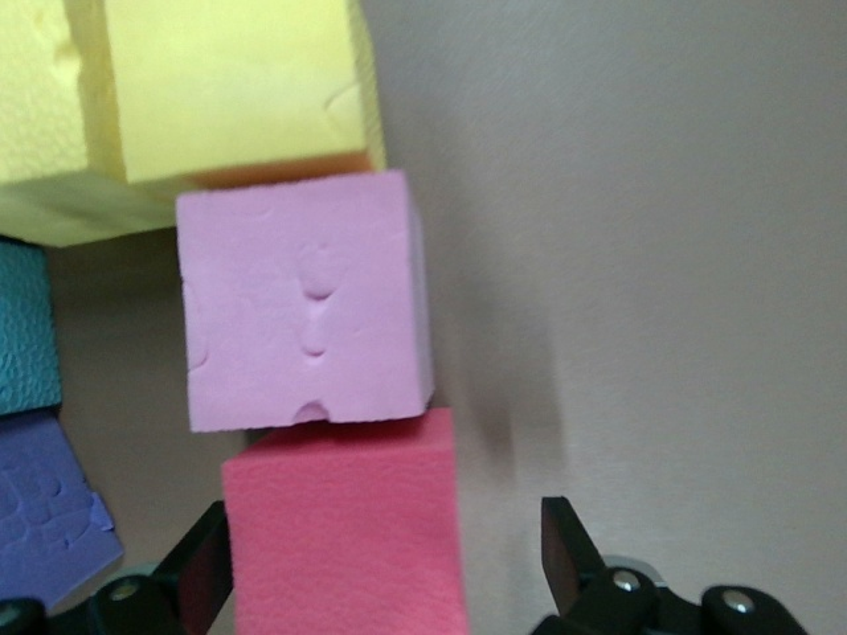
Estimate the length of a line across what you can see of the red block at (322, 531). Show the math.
Real size: about 5.4 cm
Edges: (230, 539), (457, 521)
Size in pixels = sqrt((457 - 230)^2 + (539 - 521)^2) = 228 px
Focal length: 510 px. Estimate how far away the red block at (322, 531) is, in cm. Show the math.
Depth = focal length * real size / size in pixels = 510 * 5.4 / 228 = 12.1 cm
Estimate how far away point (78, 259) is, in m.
0.194
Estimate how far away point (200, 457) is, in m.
0.190
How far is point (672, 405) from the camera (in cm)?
18.2
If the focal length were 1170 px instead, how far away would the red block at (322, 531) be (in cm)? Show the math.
Depth = focal length * real size / size in pixels = 1170 * 5.4 / 228 = 27.7 cm
